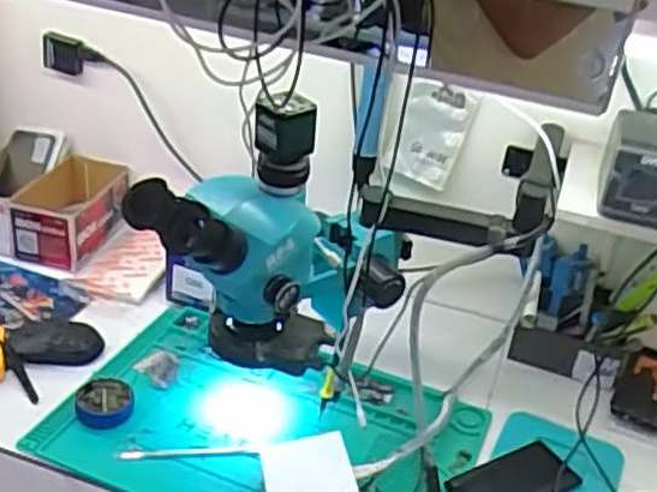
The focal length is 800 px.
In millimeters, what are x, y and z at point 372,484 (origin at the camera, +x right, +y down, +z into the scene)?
(44, 235, 792)

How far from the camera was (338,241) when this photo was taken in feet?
2.830

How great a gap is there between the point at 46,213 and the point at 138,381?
0.818 ft

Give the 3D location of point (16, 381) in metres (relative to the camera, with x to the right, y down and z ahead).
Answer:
(-0.340, 0.147, 0.892)

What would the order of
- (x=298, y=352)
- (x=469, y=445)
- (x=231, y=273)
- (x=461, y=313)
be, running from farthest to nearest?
(x=461, y=313), (x=469, y=445), (x=298, y=352), (x=231, y=273)

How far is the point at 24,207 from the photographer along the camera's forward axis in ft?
3.274

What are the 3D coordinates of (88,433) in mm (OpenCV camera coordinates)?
(-251, 197, 853)

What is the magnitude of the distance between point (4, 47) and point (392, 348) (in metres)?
0.610

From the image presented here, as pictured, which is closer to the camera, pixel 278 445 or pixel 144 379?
pixel 278 445

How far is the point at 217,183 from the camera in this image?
747 mm

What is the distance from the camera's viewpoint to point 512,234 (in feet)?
2.664

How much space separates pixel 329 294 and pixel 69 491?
0.331 metres

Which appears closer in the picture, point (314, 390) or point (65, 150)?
point (314, 390)

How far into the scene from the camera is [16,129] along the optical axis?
1106 millimetres

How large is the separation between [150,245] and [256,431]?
340mm

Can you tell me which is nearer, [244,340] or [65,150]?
[244,340]

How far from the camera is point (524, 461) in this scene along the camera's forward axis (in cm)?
87.2

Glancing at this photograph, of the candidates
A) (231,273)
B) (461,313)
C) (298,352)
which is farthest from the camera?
(461,313)

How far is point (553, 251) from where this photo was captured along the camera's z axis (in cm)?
99.1

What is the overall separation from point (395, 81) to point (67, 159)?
0.596m

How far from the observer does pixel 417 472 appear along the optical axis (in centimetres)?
83.7

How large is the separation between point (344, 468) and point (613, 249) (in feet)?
1.421

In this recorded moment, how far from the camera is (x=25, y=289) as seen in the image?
3.369ft
